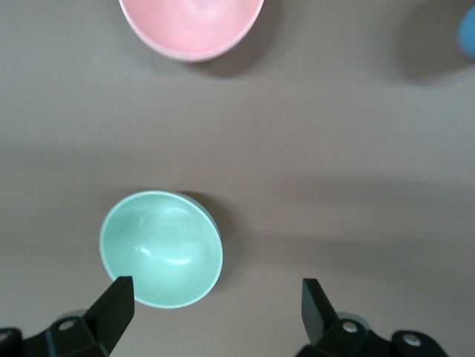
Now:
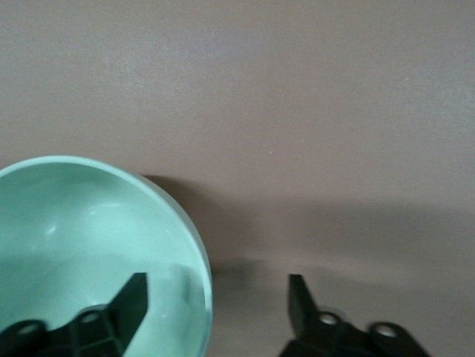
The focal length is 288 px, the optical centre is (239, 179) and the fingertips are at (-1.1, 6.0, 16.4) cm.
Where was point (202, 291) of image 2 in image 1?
[216, 250]
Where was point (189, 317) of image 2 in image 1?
[210, 262]
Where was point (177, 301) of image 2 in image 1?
[204, 255]
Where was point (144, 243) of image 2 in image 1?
[187, 226]
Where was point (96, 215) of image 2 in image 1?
[162, 214]
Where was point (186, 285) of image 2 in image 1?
[208, 247]
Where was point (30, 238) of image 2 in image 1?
[131, 227]
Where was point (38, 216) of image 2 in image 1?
[135, 218]
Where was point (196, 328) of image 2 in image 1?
[214, 267]
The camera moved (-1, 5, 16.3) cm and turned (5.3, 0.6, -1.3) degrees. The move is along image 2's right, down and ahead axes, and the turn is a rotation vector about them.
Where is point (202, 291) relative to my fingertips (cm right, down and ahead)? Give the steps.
In image 1: (216, 250)
Lens distortion: small, but there's too little parallax to triangulate reliably
Depth by eye ≈ 16.5 cm
Right of the camera = (x - centre x) * depth / focal length = (202 - 239) * 16.5 / 288 = -2.1 cm
Down from the camera = (y - centre y) * depth / focal length = (291 - 179) * 16.5 / 288 = 6.4 cm
Offset = (right, down, depth) - fingertips = (-2.1, 6.4, 16.5) - (-1.1, 6.0, 16.4) = (-1.0, 0.4, 0.1) cm
Would the fingertips close on that exact spot? yes
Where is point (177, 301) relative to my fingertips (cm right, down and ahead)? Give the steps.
In image 1: (204, 255)
Lens distortion: small
Without the rotation = (204, 255) rotated by (-5.3, -0.6, 1.3) degrees = (198, 284)
Parallax in x = 198 - 177 = 21 px
Pixels from centre = 198 - 239 = -41 px
Depth = (focal length * move right - pixels from centre * move ahead) / parallax = (288 * (-1) - (-41) * 16.3) / 21 = (-288 - (-668.3)) / 21 = 380.3 / 21 = 18.1 cm
Right of the camera = (x - centre x) * depth / focal length = (177 - 239) * 18.1 / 288 = -3.9 cm
Down from the camera = (y - centre y) * depth / focal length = (301 - 179) * 18.1 / 288 = 7.7 cm
Offset = (right, down, depth) - fingertips = (-3.9, 7.7, 18.1) - (-1.1, 6.0, 16.4) = (-2.8, 1.7, 1.7) cm
Would the fingertips close on that exact spot? no
